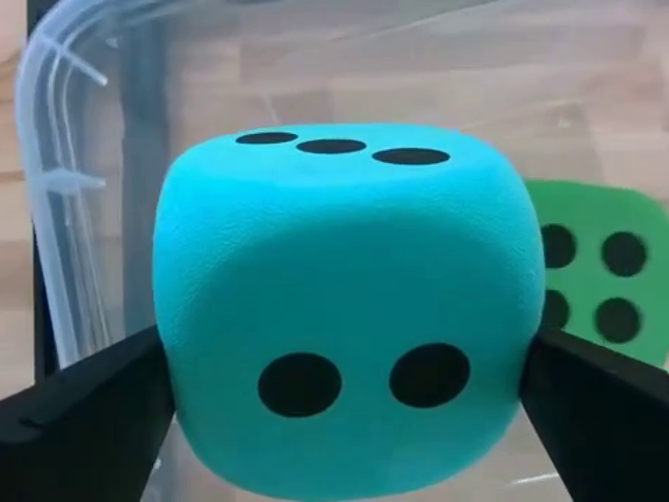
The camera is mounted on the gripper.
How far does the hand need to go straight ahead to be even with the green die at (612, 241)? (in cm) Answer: 6.5 cm
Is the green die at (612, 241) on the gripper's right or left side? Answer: right
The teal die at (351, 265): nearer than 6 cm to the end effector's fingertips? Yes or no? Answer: yes
